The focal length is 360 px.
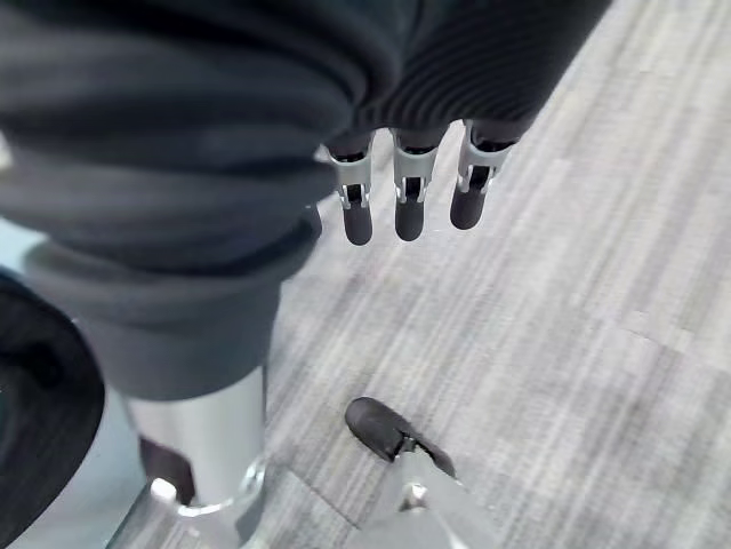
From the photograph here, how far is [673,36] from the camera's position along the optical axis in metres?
0.609

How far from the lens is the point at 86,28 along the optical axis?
0.110 ft

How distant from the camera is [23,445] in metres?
0.371

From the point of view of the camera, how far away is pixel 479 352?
1.788ft

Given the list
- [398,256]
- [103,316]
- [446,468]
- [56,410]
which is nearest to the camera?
[103,316]

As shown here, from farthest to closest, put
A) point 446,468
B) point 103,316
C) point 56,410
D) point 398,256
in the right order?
point 398,256
point 446,468
point 56,410
point 103,316

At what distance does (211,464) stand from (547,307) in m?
0.574

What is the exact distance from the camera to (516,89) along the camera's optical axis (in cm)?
6.3

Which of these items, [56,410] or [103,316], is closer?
[103,316]

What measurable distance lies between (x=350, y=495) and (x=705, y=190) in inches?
27.12

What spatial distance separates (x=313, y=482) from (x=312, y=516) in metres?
0.045

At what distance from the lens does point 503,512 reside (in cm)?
48.1

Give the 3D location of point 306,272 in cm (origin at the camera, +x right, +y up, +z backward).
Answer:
(-7.8, 3.6, -66.7)

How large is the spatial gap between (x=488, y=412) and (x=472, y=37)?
0.546 metres

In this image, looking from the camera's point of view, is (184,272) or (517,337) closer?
(184,272)

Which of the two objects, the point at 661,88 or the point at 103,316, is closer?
the point at 103,316

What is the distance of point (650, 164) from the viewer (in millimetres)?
560

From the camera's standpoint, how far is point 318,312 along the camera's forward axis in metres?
0.634

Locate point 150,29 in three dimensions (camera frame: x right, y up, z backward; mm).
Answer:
(-19, 25, -34)

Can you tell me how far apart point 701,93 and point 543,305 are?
43.7cm

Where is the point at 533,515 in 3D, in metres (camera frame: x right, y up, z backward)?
(0.242, -0.292, -0.473)

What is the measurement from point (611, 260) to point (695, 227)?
0.121m

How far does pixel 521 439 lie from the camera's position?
1.644ft
